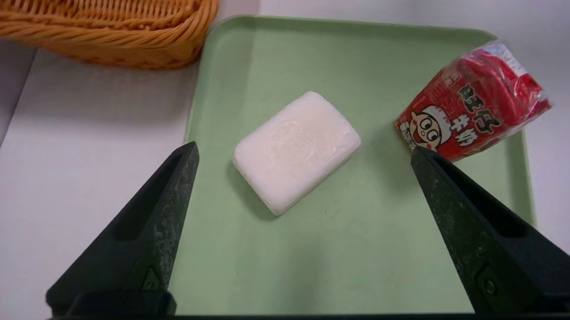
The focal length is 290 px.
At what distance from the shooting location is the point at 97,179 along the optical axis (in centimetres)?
24.0

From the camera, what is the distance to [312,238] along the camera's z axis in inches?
8.59

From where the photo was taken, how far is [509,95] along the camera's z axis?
0.143 meters

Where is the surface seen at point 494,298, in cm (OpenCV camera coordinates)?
(5.6, 3.7, 7.6)

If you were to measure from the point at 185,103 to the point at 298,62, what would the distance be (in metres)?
0.107

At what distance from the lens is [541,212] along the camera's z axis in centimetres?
21.8

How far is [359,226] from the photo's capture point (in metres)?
0.219

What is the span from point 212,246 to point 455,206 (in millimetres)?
176

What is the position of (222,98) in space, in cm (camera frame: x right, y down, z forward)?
(-5.5, -5.6, 25.2)

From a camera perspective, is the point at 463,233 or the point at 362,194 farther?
the point at 362,194

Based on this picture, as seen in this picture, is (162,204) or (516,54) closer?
(162,204)

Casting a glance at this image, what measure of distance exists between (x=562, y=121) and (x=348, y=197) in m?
0.191

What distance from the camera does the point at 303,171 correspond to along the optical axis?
205 millimetres

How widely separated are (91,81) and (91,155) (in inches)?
2.88

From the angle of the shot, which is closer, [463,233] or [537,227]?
[463,233]

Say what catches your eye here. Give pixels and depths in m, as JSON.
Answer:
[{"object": "white block", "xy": [296, 150], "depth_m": 0.209}]

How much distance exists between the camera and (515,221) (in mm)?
80

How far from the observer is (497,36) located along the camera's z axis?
0.259 metres
